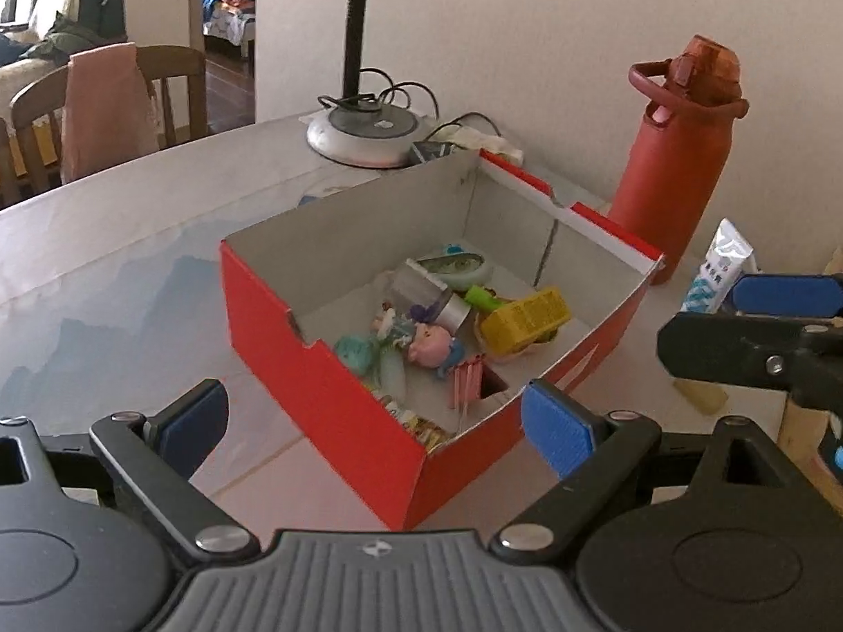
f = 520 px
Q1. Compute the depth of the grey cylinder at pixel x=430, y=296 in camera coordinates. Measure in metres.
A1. 0.408 m

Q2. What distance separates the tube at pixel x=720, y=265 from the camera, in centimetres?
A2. 40.2 cm

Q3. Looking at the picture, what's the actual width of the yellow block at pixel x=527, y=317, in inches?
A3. 1.3 in

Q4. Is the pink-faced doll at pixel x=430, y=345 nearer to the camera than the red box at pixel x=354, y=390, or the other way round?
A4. The red box

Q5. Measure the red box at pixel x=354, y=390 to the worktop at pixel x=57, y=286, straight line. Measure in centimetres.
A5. 34.6 cm

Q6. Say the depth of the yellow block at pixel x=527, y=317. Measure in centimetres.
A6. 37.4 cm

